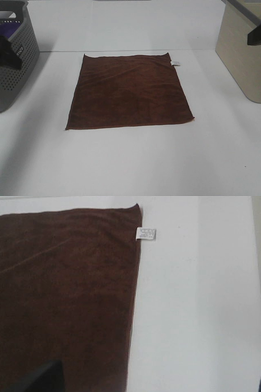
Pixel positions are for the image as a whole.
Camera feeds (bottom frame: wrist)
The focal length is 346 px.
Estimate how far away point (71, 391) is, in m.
0.395
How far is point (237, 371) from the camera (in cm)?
39.4
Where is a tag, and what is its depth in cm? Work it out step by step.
Position in the image: (146, 233)
Edge pixels: (136, 233), (156, 234)
Size in the image = √((156 - 136)² + (234 - 233)²) = 20 px
Actual size ≈ 2.9 cm
Depth = focal length · actual size / size in the image = 346 · 2.9 / 20 = 50.2 cm
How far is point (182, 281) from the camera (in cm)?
46.0
